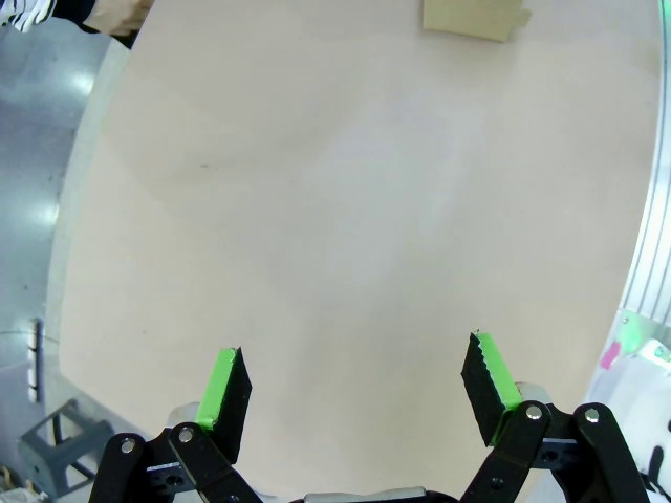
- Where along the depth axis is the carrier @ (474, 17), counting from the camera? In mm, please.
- around 296 millimetres
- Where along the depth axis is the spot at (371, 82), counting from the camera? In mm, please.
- around 331 millimetres
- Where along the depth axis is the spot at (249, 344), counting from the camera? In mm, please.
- around 362 millimetres
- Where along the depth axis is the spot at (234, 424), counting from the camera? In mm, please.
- around 116 millimetres
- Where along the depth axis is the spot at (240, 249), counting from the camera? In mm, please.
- around 360 millimetres
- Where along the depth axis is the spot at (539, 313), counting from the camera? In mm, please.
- around 313 millimetres
